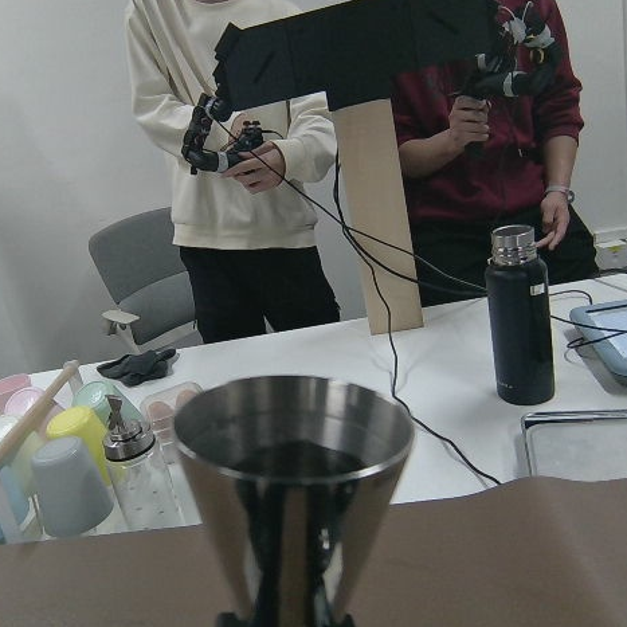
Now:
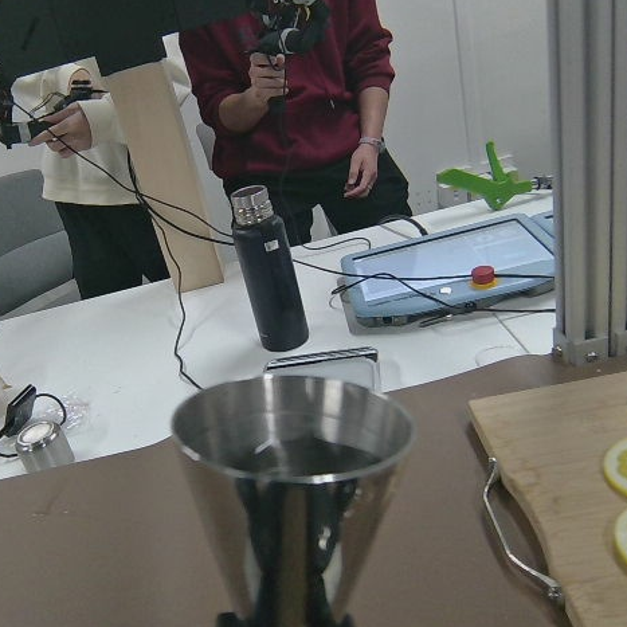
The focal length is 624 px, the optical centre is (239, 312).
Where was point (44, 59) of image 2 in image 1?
[275, 92]
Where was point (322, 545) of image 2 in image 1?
moved
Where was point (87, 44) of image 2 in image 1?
[321, 79]
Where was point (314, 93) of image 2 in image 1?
[502, 140]
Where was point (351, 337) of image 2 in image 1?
[609, 396]
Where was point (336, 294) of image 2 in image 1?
[571, 348]
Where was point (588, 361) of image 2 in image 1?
out of view
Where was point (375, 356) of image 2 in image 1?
out of view
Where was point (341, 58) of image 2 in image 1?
[529, 107]
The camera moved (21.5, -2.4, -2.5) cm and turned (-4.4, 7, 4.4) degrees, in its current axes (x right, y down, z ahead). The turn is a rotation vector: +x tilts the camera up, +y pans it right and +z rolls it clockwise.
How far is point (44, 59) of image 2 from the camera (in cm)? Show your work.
Same point in image 1: (275, 92)
Lens distortion: small
Corrected for the turn = (275, 92) rotated by (4.4, -7, -4.4) degrees = (179, 37)
Disparity in x = 179 - 44 = 135 px
Pixels from centre = 179 - 239 = -60 px
Depth = (focal length * move right - pixels from centre * move ahead) / disparity = (624 * 21.5 - (-60) * (-2.5)) / 135 = (13416 - 150) / 135 = 13266 / 135 = 98.3 cm
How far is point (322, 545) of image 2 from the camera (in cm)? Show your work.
Same point in image 1: it moved, so can't triangulate
Depth ≈ 16.4 cm
